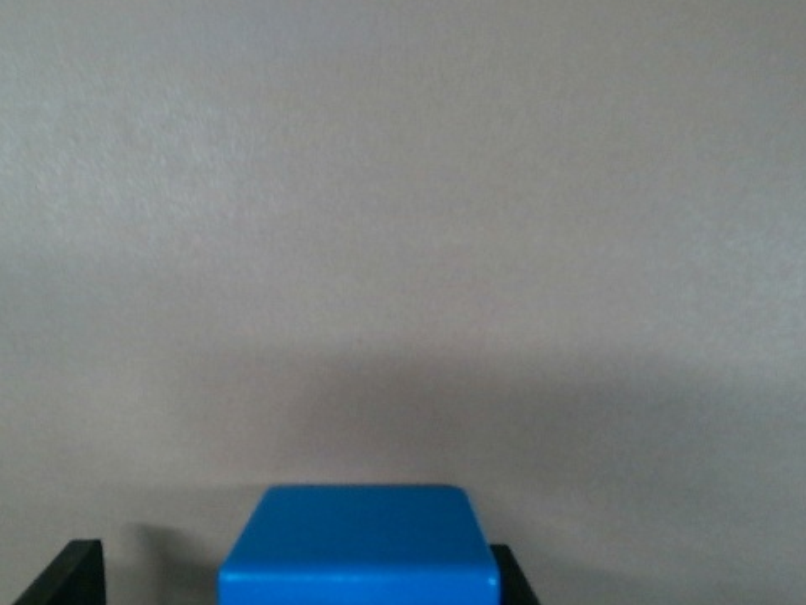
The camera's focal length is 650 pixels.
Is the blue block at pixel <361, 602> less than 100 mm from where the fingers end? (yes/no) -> Yes
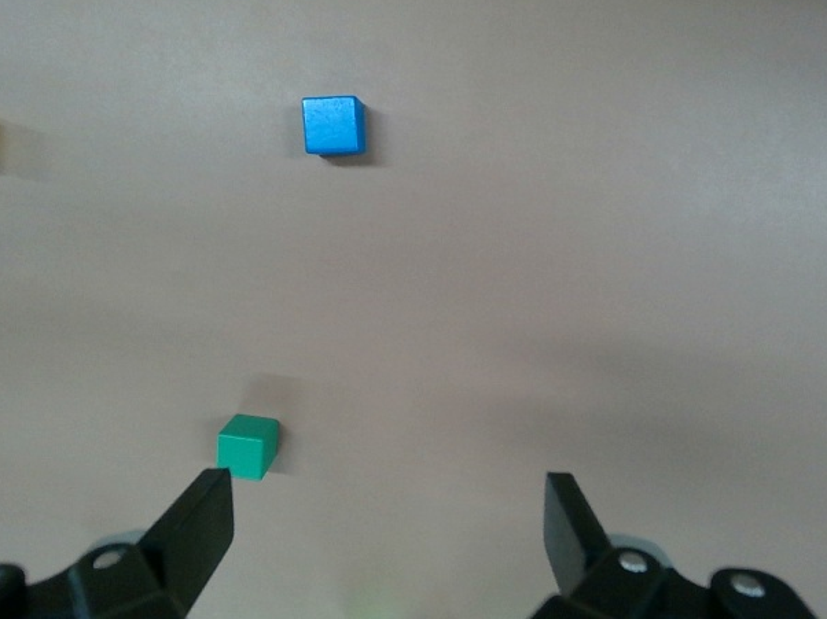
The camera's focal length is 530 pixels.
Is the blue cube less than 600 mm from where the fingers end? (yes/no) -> Yes
